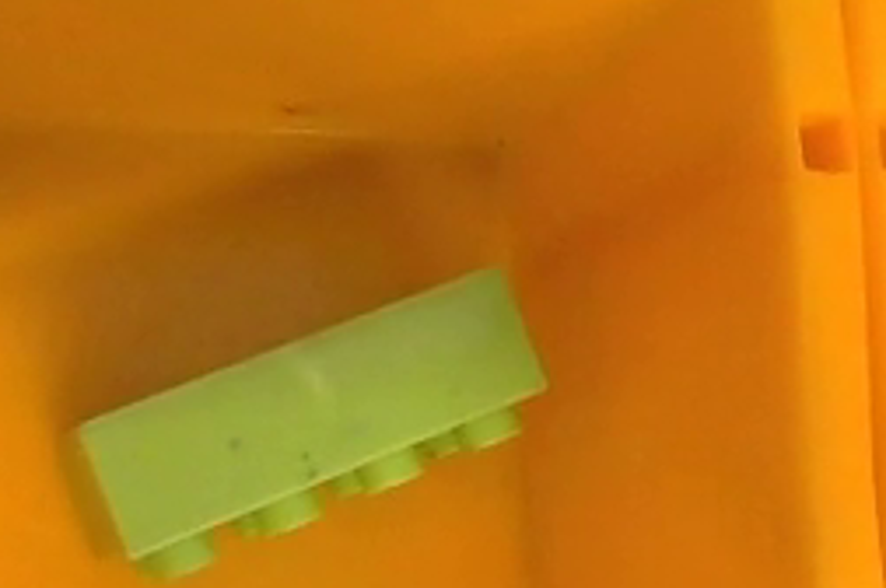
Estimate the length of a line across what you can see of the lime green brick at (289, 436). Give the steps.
Real size ~ 6.3 cm
Endpoints: (105, 510), (528, 341)
Size in pixels = sqrt((528 - 105)**2 + (510 - 341)**2) = 456 px
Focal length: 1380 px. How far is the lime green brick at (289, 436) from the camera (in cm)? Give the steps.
Distance = focal length * real size / size in pixels = 1380 * 6.3 / 456 = 19.1 cm
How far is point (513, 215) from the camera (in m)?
0.225
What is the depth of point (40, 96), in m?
0.201
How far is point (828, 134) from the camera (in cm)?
15.7
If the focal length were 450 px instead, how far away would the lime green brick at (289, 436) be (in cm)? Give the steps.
Distance = focal length * real size / size in pixels = 450 * 6.3 / 456 = 6.2 cm
